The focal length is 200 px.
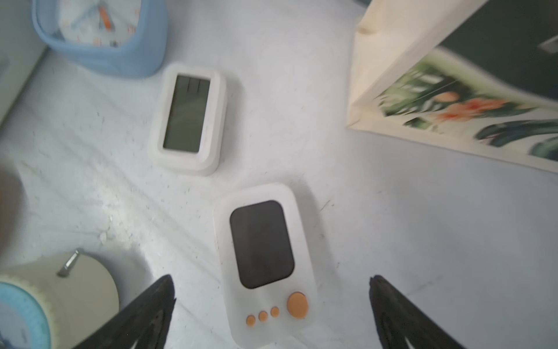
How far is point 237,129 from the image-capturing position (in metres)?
0.198

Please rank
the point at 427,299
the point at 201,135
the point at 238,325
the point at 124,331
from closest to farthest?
the point at 124,331 → the point at 238,325 → the point at 201,135 → the point at 427,299

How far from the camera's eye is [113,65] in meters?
0.172

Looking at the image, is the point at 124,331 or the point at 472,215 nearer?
the point at 124,331

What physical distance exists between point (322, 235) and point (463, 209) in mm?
162

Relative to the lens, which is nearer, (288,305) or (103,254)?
(288,305)

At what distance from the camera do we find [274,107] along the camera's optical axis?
208mm

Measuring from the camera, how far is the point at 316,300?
0.472 ft

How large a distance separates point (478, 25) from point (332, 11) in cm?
17.7

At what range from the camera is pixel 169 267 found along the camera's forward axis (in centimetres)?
16.7

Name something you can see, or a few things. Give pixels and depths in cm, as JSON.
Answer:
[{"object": "white alarm clock", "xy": [265, 256], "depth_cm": 14.7}]

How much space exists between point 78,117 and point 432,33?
29.0cm

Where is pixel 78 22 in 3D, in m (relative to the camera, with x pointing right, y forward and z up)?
(-0.168, 0.169, 0.123)

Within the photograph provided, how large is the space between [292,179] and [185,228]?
0.353 feet

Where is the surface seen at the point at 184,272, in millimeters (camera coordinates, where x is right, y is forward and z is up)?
(-76, 168, -79)

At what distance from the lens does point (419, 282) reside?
19.0cm

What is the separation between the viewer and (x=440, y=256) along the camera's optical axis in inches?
7.80

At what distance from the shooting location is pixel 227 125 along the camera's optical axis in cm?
19.8
